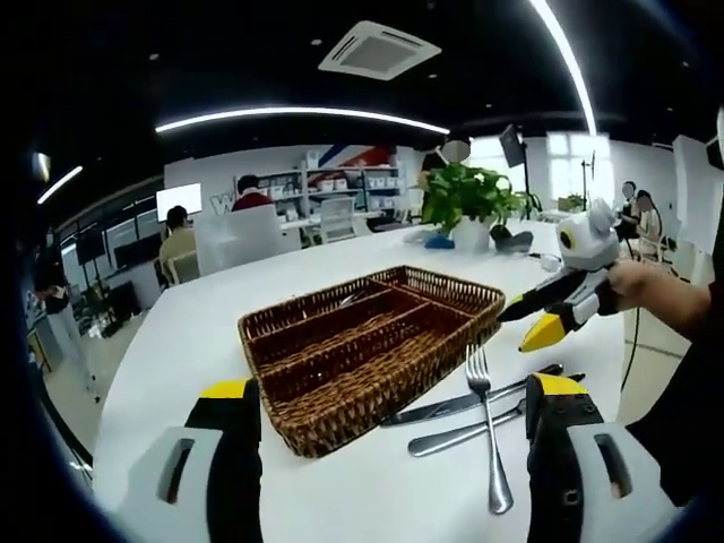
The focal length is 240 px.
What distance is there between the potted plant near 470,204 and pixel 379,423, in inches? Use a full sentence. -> A string stretched from the potted plant near 470,204 to pixel 379,423 would measure 26.2 inches.
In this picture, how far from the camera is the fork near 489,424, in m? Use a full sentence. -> The range from the camera to the fork near 489,424 is 0.177 meters.
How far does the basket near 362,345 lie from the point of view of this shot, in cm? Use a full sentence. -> The estimated depth of the basket near 362,345 from the camera is 27.6 centimeters.
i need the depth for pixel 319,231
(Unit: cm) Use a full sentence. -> Seen from the camera, pixel 319,231 lies at a depth of 265.5 centimeters.
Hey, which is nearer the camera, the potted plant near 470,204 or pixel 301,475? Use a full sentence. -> Of the two, the potted plant near 470,204 and pixel 301,475, the one nearest the camera is pixel 301,475.
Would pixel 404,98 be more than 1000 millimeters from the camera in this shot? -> Yes.
